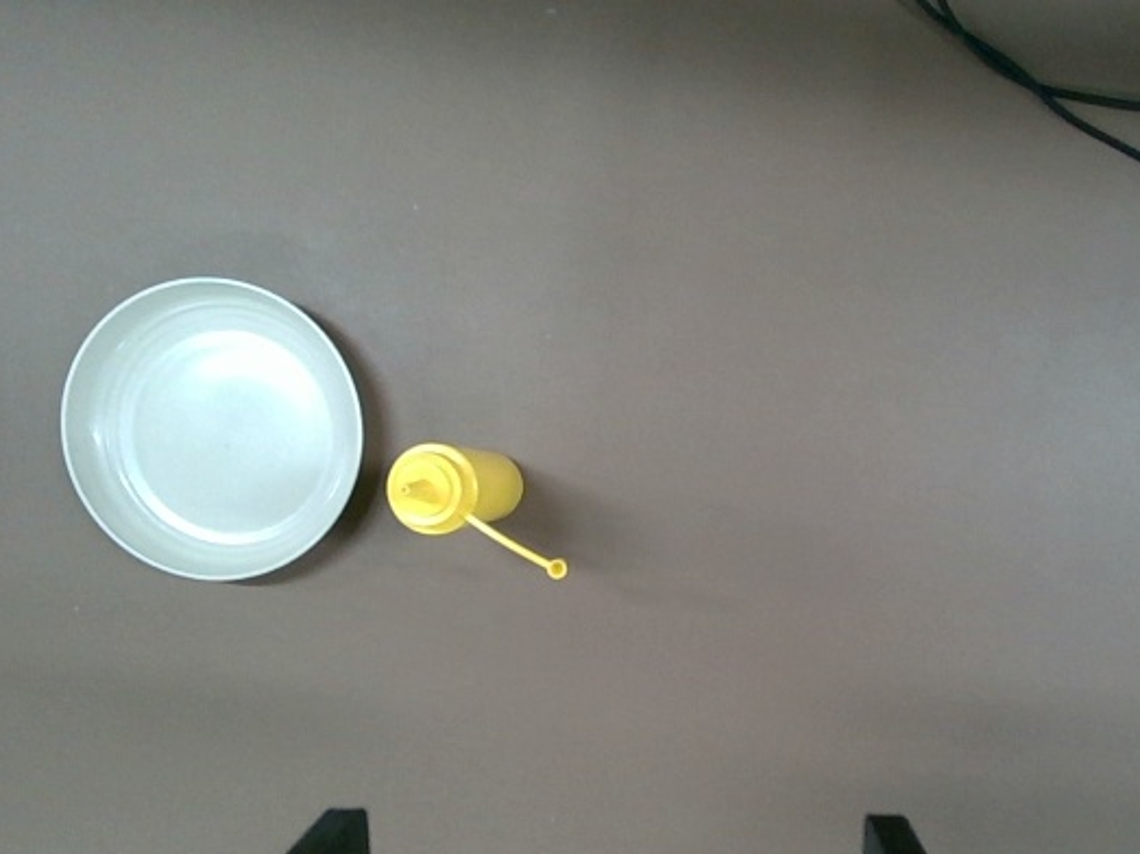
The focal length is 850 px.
What's the white plate's width?
[A] 118 millimeters [B] 198 millimeters [C] 330 millimeters [D] 550 millimeters
Answer: [B] 198 millimeters
how far away is the white plate from the camera in this shot
[A] 122 millimeters [B] 569 millimeters [C] 204 millimeters [D] 340 millimeters
Answer: [B] 569 millimeters
